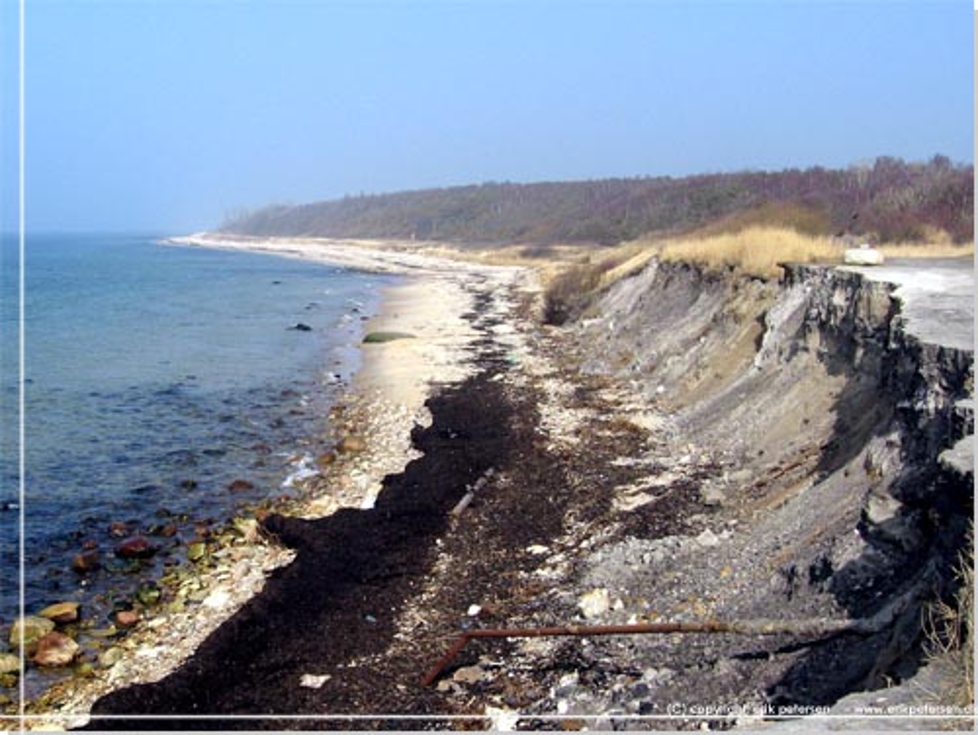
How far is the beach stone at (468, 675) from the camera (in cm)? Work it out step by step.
Edges: (453, 676), (488, 674)
Real span ≈ 35.0 cm
Span in pixels = √((488 - 453)² + (676 - 674)²) = 35 px
Focal length ≈ 880 px
Depth = focal length · real span / span in pixels = 880 · 35.0 / 35 = 880.0 cm
